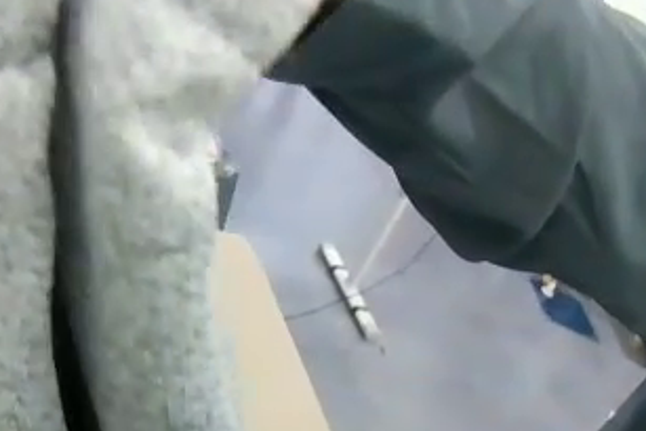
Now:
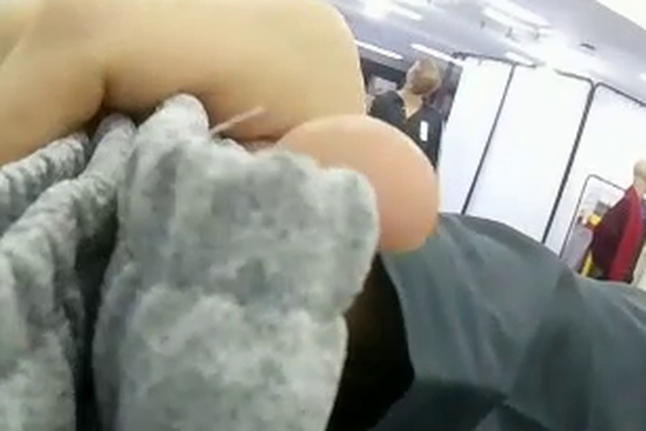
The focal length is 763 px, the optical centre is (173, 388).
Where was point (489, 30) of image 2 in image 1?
out of view
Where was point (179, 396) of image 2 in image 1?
moved
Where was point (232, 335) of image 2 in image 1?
moved
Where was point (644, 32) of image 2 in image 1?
out of view
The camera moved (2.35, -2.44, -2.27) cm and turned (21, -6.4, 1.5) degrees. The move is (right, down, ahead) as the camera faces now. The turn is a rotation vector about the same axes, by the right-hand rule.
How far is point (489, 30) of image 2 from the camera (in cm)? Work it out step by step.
In image 1: out of view, so can't triangulate
Depth by eye ≈ 537.3 cm
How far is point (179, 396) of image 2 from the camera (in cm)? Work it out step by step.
In image 1: it moved, so can't triangulate
Depth by eye ≈ 6.3 cm
